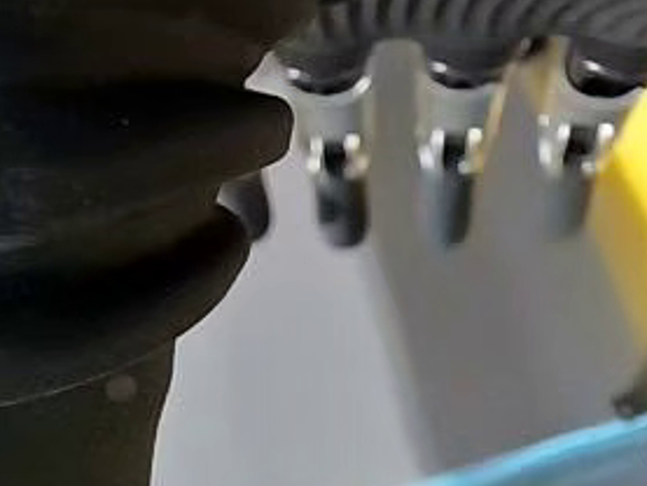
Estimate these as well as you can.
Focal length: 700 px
Q1. Check whether the distance from the camera to pixel x=220, y=255 is below 28 millimetres. Yes or no?
A1. no

Q2. Where along the depth axis is pixel x=594, y=3, counting from the camera (mm)? Tell me briefly.
A2. Somewhere near 87 millimetres.

Q3. Of the two, pixel x=5, y=5 and pixel x=405, y=351, which one is farther back? Tell me briefly.
A3. Pixel x=405, y=351 is deeper.

Q4. What's the camera's distance to pixel x=136, y=40 (mm)? Tell me briefly.
A4. Its depth is about 52 millimetres.

